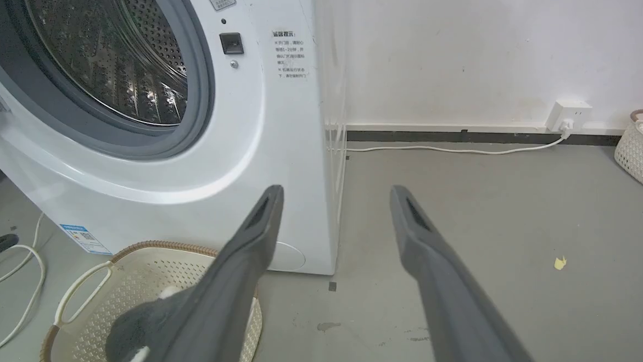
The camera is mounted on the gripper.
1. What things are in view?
A front-loading washing machine, two woven-look baskets, a dark grey item in one of them, a wall socket with a plug and cord, and a small yellow scrap on the floor are in view.
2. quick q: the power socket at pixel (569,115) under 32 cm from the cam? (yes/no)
No.
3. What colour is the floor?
The floor is grey.
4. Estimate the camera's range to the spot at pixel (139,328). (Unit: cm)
Close to 43.6 cm.
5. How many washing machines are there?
There is one washing machine.
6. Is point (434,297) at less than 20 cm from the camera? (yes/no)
Yes.
